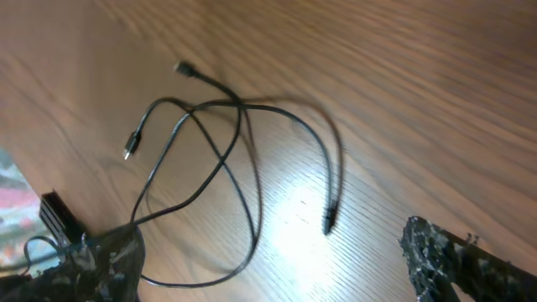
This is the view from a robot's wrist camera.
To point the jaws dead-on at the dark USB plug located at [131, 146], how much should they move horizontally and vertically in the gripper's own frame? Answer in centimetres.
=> It's 19.5 cm left and 8.6 cm down.
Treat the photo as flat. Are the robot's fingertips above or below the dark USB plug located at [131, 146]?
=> In the photo, the robot's fingertips are below the dark USB plug located at [131, 146].
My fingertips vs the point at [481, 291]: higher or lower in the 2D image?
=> In the 2D image, the fingertips appear higher than the point at [481, 291].
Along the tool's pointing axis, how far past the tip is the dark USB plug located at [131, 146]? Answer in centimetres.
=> Looks like 28.3 cm.
